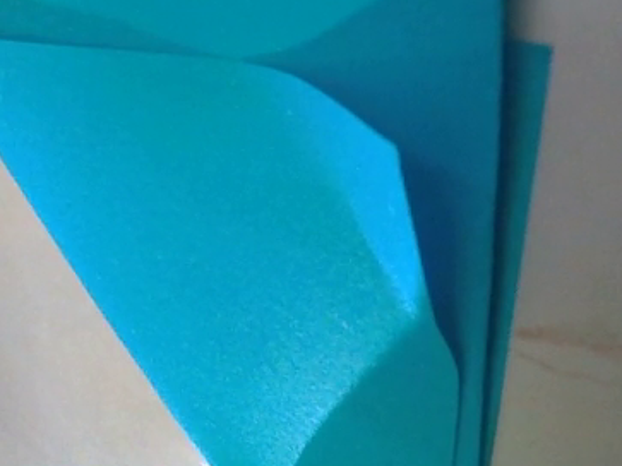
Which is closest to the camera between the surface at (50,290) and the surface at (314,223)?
The surface at (314,223)
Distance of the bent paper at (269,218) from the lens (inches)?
Roughly 2.8 inches
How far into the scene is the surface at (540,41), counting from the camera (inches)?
Roughly 2.0 inches
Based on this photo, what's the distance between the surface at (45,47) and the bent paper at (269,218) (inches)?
Roughly 1.7 inches
